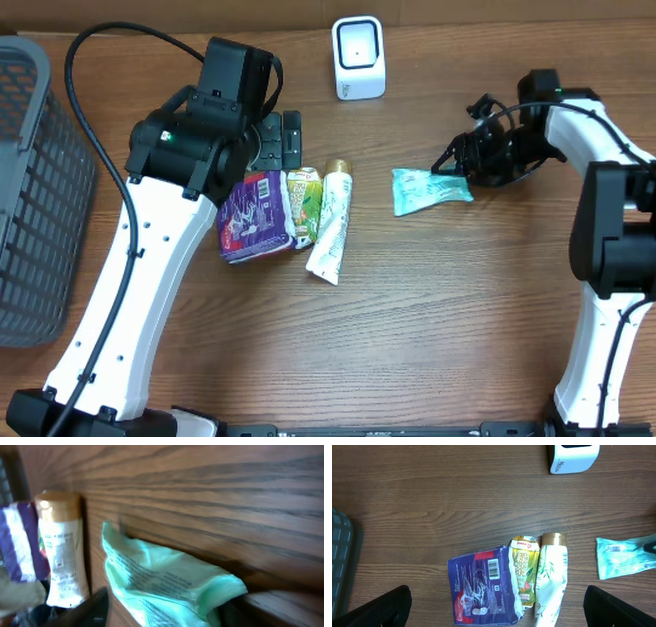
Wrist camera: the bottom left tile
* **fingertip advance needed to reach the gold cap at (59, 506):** 110 mm
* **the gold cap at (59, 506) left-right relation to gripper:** left
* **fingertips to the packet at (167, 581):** 9 mm
